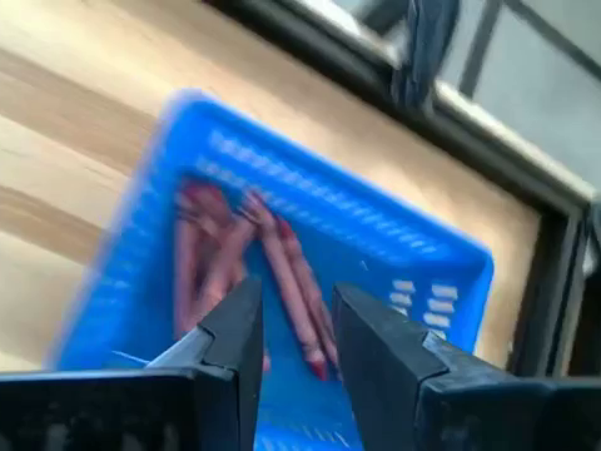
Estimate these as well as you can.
Q: Compute the depth of the spot at pixel (361, 396) in camera coordinates. (Unit: mm)
A: 86 millimeters.
Q: Is the camera more than 3000 millimeters away from the spot at pixel (590, 113)? Reply YES or NO.
A: NO.
Q: How much distance lies between the spot at pixel (590, 113) and the spot at pixel (256, 112), point to point? (Unit: mm)
A: 1956 millimeters.
